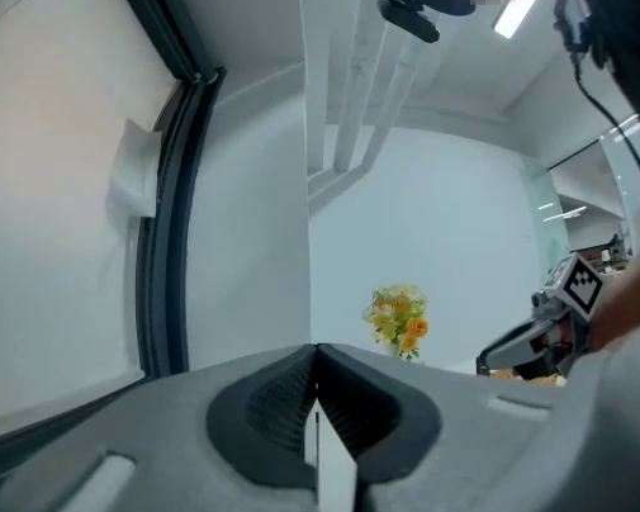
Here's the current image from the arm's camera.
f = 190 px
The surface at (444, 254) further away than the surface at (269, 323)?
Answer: Yes
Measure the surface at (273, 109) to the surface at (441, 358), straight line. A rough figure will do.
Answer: 6 feet
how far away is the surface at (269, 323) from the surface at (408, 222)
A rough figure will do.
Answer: 5 feet
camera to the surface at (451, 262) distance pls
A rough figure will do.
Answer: 4 feet
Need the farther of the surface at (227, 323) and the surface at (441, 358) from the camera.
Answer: The surface at (441, 358)
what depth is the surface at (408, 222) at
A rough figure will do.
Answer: 5 feet
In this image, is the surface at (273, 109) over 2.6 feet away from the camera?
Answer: No
